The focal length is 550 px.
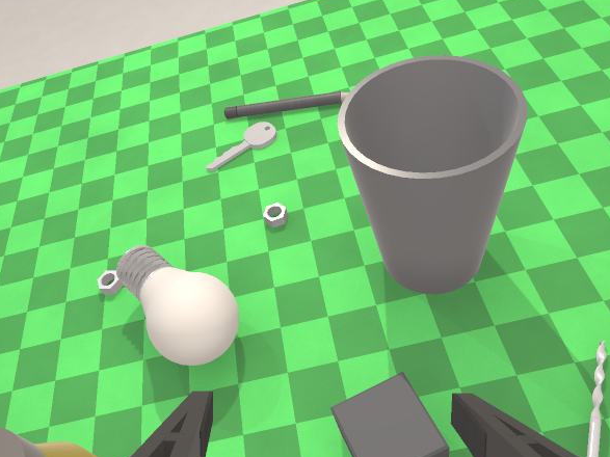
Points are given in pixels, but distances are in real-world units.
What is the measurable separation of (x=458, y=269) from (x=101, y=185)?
0.26 meters

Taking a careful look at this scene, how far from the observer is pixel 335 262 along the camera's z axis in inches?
12.31

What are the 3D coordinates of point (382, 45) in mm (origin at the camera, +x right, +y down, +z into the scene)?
(60, -141, 428)

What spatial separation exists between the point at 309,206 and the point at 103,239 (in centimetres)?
13.8

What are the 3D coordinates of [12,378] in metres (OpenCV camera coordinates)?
(-0.165, 0.085, 0.304)

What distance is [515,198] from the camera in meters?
0.32

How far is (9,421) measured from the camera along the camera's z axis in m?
0.29

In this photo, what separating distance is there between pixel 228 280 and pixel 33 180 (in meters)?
0.20

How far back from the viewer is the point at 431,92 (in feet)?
0.85

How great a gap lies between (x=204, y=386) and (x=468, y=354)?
0.13 meters

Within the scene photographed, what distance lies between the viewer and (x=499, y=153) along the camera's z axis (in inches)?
8.12

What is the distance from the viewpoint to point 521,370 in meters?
0.26

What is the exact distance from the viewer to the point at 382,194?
226 millimetres

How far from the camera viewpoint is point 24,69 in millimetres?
1867
